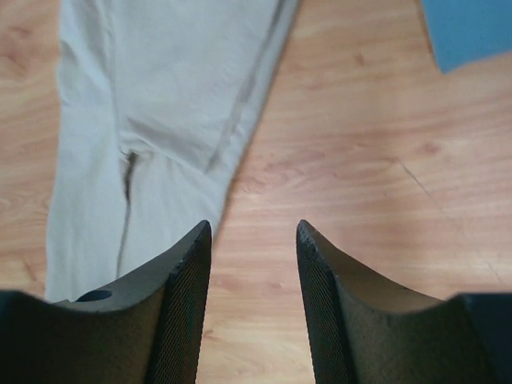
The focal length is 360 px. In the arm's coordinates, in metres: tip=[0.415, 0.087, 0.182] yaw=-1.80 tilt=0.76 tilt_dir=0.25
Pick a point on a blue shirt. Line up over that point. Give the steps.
Blue shirt: pixel (482, 8)
Going straight down, the gripper lands at: (333, 169)
Error right in the picture ≈ 0.089 m
Error up in the picture ≈ 0.107 m
Picture right, in the arm's axes = (cos(yaw), sin(yaw)) = (cos(-1.80), sin(-1.80)) = (-0.227, -0.974)
Picture up, in the arm's axes = (-sin(yaw), cos(yaw)) = (0.974, -0.227)
Move = error right × picture right + error up × picture up = 0.089 × (-0.227, -0.974) + 0.107 × (0.974, -0.227) = (0.084, -0.111) m
Goal = tip + move = (0.415, 0.087) + (0.084, -0.111) = (0.499, -0.024) m
Length of the move = √(0.084² + (-0.111)²) = 0.139 m
Lined up before the move (within 0.02 m)? 0.139 ≥ 0.02, so no
